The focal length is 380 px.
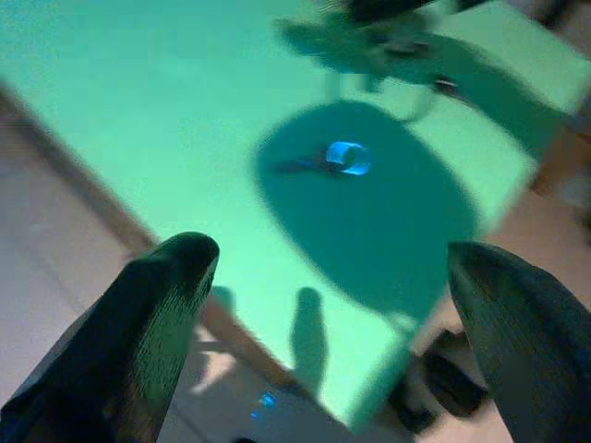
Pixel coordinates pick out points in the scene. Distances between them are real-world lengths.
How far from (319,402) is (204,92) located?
0.714ft

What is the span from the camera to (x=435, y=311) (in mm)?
241

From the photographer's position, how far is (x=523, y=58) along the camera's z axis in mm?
382

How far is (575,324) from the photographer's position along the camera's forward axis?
63 millimetres

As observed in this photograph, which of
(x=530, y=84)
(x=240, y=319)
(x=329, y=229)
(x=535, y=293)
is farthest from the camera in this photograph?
(x=530, y=84)

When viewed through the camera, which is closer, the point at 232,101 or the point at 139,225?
the point at 139,225

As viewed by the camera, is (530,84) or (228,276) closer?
(228,276)

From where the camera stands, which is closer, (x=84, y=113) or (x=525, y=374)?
(x=525, y=374)

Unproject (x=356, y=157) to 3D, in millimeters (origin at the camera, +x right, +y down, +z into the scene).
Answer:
(43, -50, 273)

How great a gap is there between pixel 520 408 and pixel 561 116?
0.38 m

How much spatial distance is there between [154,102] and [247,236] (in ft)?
0.38

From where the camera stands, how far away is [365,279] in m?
0.24

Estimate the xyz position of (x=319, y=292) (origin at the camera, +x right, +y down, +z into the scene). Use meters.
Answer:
(0.013, 0.041, 0.226)

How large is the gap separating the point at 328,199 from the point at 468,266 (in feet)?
0.55

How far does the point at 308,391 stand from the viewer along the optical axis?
20.4 centimetres

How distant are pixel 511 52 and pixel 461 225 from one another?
0.23m

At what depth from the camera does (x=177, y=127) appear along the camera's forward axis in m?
0.25

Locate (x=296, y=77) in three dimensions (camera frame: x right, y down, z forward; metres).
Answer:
(-0.001, -0.117, 0.292)

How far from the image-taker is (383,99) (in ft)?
0.99

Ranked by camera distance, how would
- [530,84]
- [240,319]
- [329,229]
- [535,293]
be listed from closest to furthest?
[535,293]
[240,319]
[329,229]
[530,84]

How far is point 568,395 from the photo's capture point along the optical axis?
0.06 meters

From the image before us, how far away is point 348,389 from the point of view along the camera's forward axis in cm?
20.7

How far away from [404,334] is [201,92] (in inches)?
8.43
